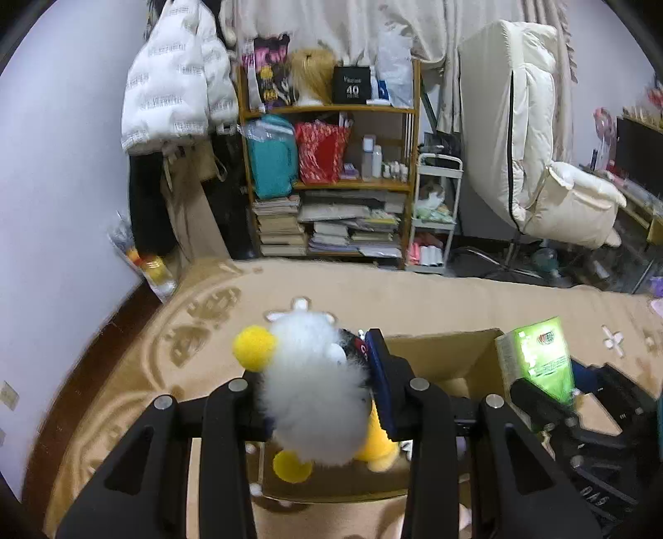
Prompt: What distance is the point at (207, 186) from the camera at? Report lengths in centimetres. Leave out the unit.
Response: 97.1

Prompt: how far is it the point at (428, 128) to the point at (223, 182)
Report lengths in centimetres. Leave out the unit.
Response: 100.2

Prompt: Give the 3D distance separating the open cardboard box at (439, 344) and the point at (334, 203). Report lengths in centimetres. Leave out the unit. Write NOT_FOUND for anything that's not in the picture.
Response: 94.2

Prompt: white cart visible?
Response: yes

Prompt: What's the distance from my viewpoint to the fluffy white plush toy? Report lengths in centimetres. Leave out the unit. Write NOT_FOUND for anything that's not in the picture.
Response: 8.6

